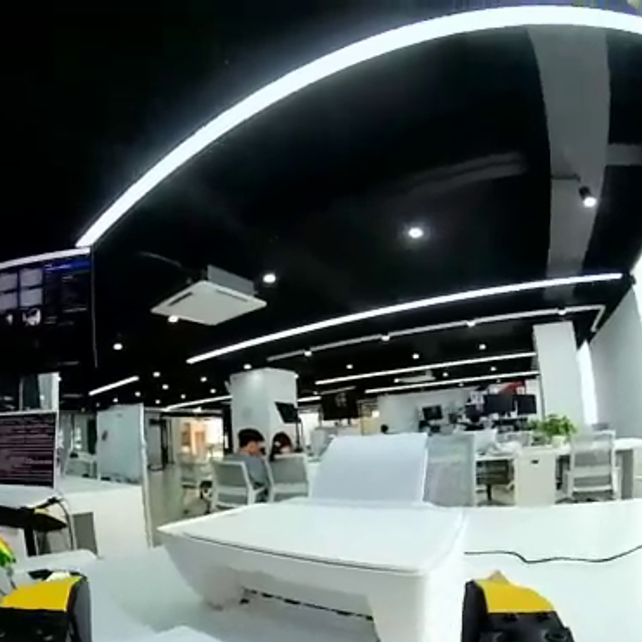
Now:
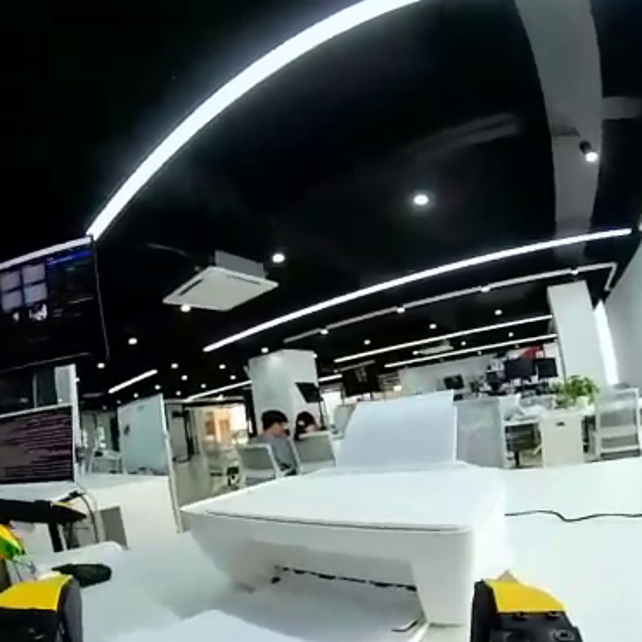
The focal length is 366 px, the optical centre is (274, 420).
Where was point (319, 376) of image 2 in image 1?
[298, 396]
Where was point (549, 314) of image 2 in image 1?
[533, 351]
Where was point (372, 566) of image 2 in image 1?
[335, 596]
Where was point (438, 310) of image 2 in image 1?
[423, 341]
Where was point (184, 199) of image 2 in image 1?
[183, 211]
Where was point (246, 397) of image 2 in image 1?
[224, 411]
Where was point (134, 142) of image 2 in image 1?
[140, 150]
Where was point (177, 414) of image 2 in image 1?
[154, 422]
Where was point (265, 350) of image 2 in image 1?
[247, 367]
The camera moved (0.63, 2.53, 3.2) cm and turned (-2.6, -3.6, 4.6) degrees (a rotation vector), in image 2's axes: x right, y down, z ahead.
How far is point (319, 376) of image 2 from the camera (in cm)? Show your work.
Same point in image 1: (298, 396)
Lens distortion: small
With the camera's turn undone = (298, 396) rotated by (2.6, 3.6, -4.6) degrees = (319, 376)
Disparity in x = 319 - 319 = 0 px, too small to triangulate
Depth by eye: about 503.2 cm
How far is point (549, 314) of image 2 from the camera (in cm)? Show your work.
Same point in image 1: (533, 351)
Lens distortion: too large to triangulate
Depth by eye: about 436.0 cm
